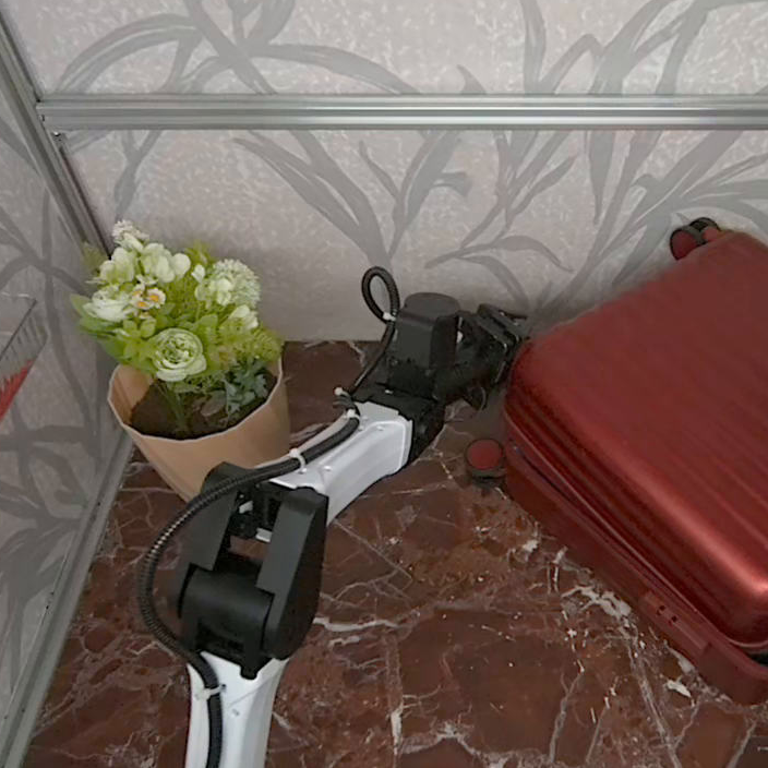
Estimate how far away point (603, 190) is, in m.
1.081
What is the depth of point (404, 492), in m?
1.068
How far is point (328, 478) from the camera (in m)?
0.629
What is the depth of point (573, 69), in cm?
94.7
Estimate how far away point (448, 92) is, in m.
0.958
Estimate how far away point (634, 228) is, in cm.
112.3
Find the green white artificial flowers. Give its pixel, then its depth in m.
(191, 321), 0.866 m
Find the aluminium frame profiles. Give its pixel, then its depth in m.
(163, 111), 0.957 m
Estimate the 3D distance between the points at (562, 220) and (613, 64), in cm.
22.6
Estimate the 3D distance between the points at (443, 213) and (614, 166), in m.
0.238
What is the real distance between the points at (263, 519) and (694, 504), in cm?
41.9
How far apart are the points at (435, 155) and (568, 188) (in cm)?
18.0
